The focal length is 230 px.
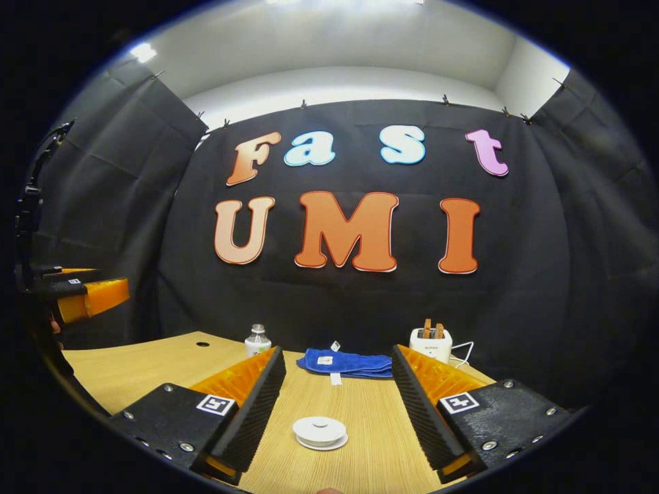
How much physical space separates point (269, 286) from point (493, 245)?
0.860 metres

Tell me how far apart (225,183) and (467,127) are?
1.232 meters

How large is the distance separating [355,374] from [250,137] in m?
1.332

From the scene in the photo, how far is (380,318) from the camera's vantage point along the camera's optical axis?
722 mm

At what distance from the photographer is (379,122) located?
33.82 inches

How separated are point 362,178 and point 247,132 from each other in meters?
0.794

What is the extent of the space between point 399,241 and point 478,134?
722mm

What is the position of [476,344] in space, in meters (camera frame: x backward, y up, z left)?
(-0.597, -0.403, -0.541)

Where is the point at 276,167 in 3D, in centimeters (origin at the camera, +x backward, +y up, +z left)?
(-92.4, 41.2, 24.4)

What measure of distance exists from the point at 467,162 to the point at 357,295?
0.749 metres

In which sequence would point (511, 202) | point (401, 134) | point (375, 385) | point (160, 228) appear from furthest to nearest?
point (160, 228), point (401, 134), point (511, 202), point (375, 385)

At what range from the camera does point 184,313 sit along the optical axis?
871mm

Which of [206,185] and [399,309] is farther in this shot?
[206,185]

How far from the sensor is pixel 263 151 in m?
0.974

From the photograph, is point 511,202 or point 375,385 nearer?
point 375,385

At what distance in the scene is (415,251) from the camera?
2.338 ft

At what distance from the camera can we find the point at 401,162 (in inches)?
30.82

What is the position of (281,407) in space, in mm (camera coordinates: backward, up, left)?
(-362, -412, 113)

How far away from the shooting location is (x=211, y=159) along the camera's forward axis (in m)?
1.060

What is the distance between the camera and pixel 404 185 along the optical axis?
0.760m

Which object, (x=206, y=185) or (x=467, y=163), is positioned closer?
(x=467, y=163)

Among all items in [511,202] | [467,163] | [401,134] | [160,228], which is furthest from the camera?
[160,228]

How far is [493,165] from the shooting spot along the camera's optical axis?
66.1cm
